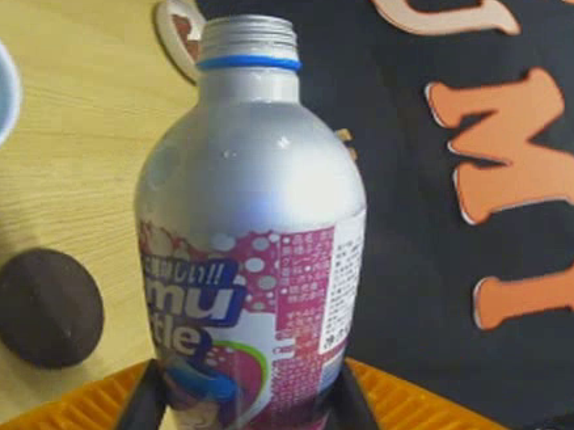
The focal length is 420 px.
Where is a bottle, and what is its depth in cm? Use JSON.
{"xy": [249, 254], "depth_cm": 9.9}
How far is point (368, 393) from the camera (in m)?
0.116
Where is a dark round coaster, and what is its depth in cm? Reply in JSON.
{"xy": [46, 307], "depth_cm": 26.3}
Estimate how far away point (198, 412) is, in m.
0.120
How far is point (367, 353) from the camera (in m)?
0.773
